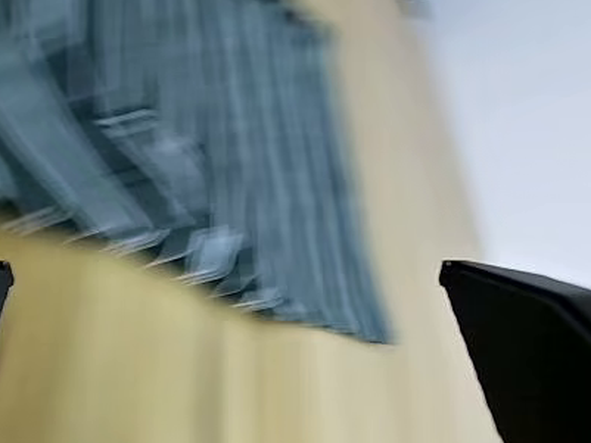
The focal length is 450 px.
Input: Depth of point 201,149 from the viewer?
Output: 0.223 m
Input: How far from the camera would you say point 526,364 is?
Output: 0.076 m
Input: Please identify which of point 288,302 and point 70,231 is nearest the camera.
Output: point 70,231
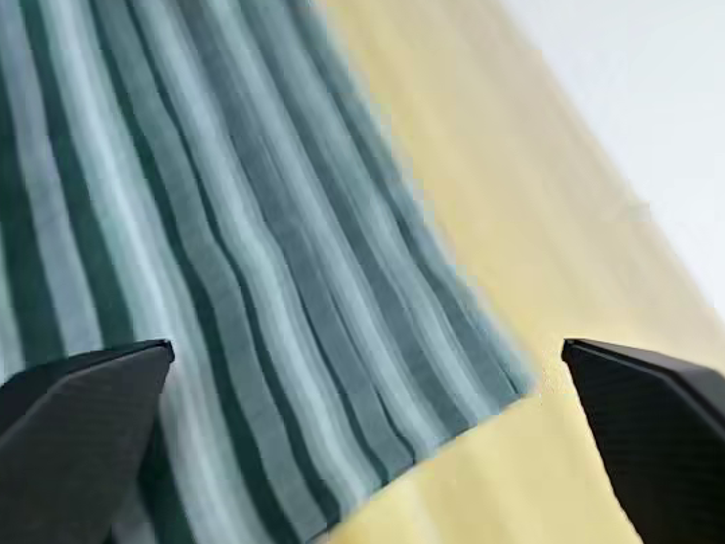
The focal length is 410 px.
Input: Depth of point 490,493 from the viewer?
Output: 0.152 m
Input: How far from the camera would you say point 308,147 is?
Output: 0.194 m
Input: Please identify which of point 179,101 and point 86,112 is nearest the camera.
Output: point 86,112
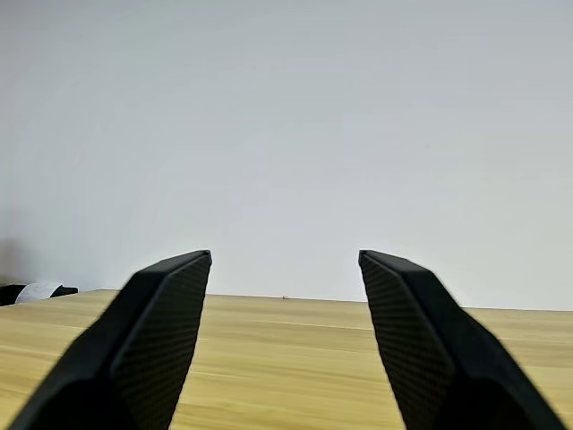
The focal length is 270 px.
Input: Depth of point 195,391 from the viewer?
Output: 0.328 m
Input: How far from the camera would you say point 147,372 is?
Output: 0.063 m
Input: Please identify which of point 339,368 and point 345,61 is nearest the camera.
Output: point 339,368
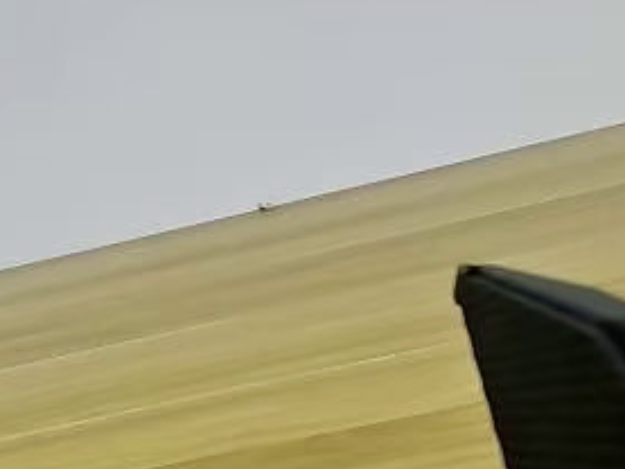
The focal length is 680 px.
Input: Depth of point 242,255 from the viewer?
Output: 0.670 m
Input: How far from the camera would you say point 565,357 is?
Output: 0.081 m
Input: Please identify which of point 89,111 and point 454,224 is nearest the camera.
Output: point 454,224
